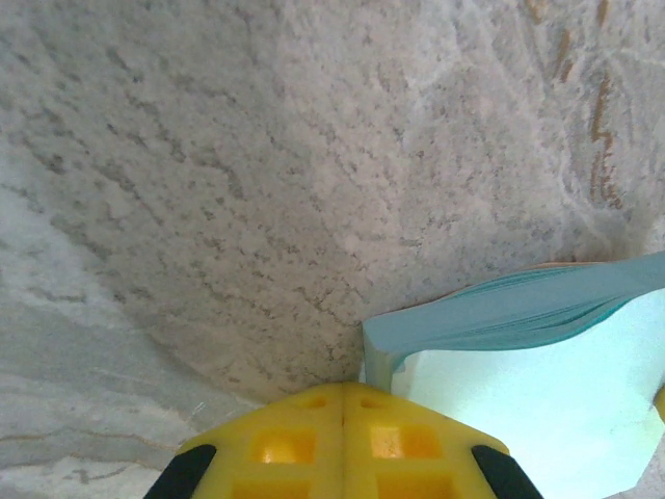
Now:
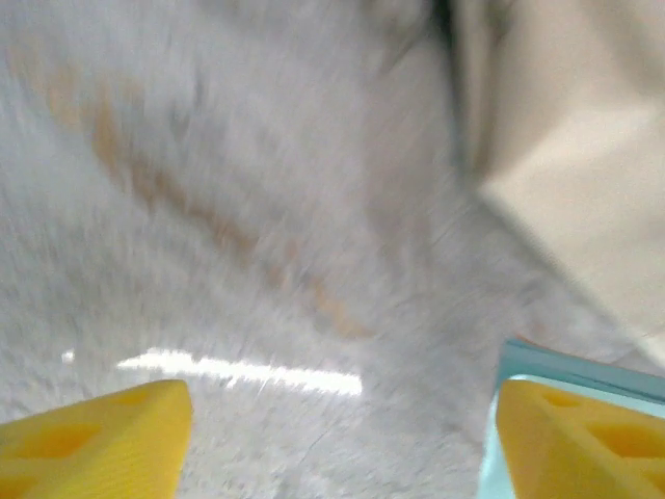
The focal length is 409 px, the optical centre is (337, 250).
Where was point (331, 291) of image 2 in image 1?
[614, 114]
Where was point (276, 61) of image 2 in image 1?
out of view
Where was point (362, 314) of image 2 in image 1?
[626, 167]
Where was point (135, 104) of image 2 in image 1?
out of view
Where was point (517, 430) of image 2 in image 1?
on the gripper
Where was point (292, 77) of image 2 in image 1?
out of view
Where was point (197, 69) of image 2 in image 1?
out of view
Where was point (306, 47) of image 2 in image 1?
out of view
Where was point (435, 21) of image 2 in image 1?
out of view
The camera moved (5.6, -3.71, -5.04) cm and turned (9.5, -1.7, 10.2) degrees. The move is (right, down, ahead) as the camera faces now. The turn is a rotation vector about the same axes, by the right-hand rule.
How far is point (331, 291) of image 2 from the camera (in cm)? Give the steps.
Match in image 1: (614, 114)
Lens distortion: small
Without the rotation = (614, 114) rotated by (-9.5, 1.7, -10.2) degrees = (596, 138)
Parallax in x = 596 - 331 = 265 px
Pixels from centre = 596 - 337 = 259 px
Depth = (focal length × move right - pixels from centre × move ahead) / parallax = (409 × 5.6 - 259 × (-5.04)) / 265 = (2290.4 - (-1305.36)) / 265 = 3595.76 / 265 = 13.6 cm
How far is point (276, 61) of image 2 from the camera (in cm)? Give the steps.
Match in image 1: out of view, so can't triangulate
Estimated depth ≈ 11.2 cm
